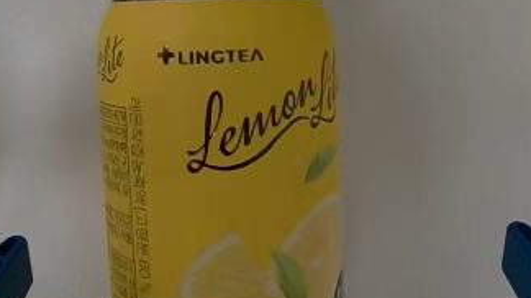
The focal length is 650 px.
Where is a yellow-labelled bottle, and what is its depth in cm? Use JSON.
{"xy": [230, 259], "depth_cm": 14.7}
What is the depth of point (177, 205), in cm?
14.7
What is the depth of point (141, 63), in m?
0.147
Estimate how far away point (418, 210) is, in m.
0.223
